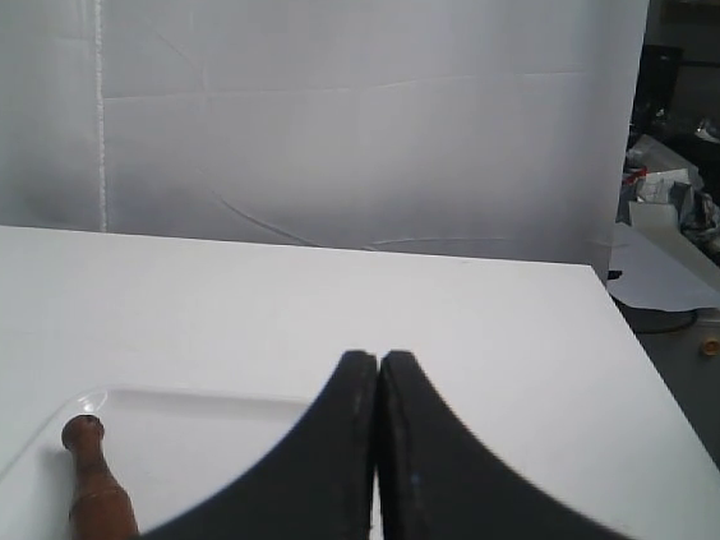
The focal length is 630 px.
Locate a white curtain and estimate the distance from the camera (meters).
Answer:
[346,100], 0.763 meters

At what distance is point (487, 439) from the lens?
0.445m

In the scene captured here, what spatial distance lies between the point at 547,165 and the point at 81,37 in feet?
1.908

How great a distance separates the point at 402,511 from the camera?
2.72 inches

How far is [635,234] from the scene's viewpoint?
4.096ft

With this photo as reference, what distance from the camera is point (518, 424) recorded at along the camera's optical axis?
18.15 inches

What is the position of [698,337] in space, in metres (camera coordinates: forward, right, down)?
(1.015, 0.545, 0.108)

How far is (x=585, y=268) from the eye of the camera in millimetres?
727

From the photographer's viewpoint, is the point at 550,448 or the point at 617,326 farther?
the point at 617,326

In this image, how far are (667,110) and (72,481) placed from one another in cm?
393.4

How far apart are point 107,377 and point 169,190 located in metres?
0.385

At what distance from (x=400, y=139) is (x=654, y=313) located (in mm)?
514

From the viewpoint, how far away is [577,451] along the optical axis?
43.8 centimetres

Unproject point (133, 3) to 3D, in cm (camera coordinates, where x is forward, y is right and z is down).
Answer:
(73.5, -26.4, -31.1)

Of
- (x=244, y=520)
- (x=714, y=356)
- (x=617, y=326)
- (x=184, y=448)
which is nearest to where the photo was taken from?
(x=244, y=520)

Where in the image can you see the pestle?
(96, 495)

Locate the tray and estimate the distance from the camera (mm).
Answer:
[167, 419], 445 mm

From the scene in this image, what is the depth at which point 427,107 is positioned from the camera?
2.494 feet

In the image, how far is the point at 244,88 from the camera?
0.767m

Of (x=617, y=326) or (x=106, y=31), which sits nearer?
(x=617, y=326)
